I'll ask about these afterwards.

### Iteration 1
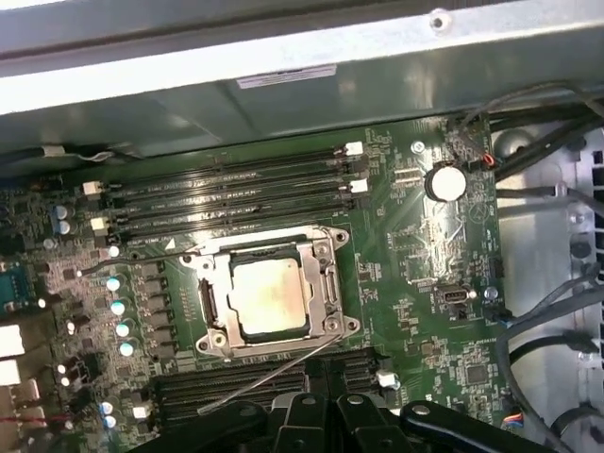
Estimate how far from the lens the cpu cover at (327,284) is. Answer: Its depth is about 8.8 inches.

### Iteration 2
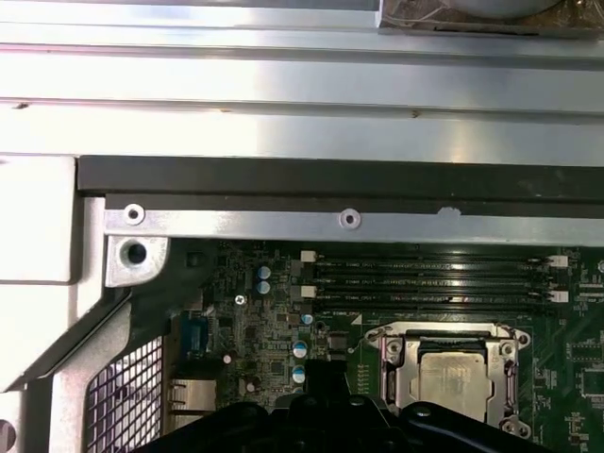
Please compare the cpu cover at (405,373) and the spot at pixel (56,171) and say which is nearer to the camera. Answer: It's the spot at pixel (56,171).
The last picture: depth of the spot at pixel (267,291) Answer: Its depth is about 8.8 inches.
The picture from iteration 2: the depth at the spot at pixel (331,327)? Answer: About 9.1 inches from the camera.
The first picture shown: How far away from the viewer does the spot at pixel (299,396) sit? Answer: It's about 4.5 inches away.
